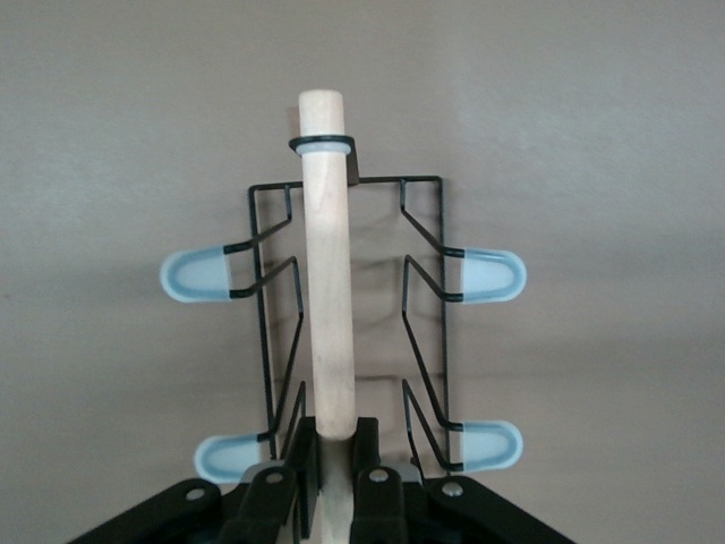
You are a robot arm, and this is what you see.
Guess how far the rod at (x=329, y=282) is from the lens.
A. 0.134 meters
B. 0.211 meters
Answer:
A
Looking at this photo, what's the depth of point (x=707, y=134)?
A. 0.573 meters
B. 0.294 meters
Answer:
B
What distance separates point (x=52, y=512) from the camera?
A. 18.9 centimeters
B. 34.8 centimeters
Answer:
B
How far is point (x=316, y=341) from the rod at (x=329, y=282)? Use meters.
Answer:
0.020 meters
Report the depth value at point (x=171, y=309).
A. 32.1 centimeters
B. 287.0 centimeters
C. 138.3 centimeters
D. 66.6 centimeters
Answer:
A
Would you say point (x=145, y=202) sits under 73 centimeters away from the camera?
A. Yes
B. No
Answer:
A
